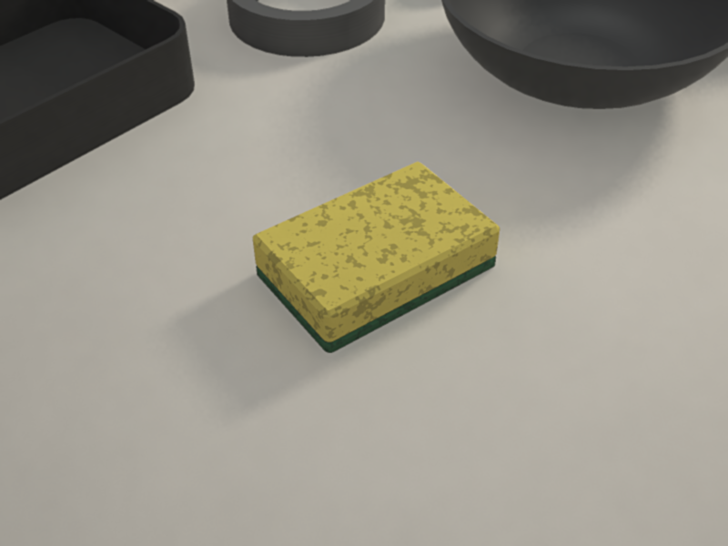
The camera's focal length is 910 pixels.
Work out how far pixel 335,176 is from the camera's viewpoint. Use inches. Number only.
Answer: 18.0
The sponge seen at 374,254 is how far from the camera? Use inches. Number only.
Answer: 15.0
From the camera, how far is the bowl seen at 593,45? Use inches. Number only.
Answer: 21.2
Report the depth value at pixel 40,72. Use inches. Number only.
Answer: 20.5
